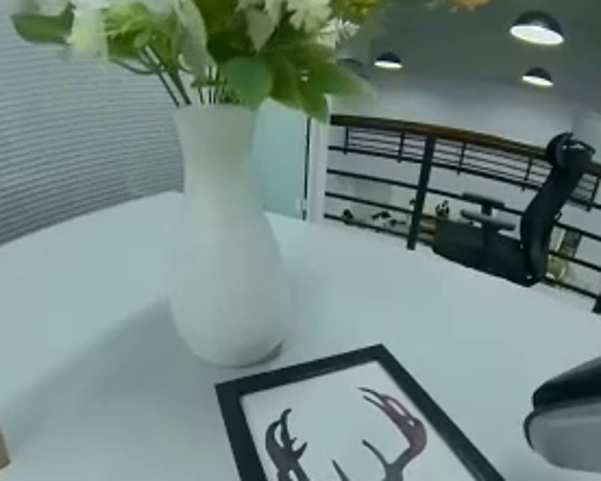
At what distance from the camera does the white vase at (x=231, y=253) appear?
I'd say 23.2 cm.
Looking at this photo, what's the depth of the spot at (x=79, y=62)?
Roughly 108.2 cm.
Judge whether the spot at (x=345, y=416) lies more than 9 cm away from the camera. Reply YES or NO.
YES.
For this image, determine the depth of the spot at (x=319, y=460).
About 17.5 cm.
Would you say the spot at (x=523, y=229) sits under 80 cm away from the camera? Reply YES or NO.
NO.
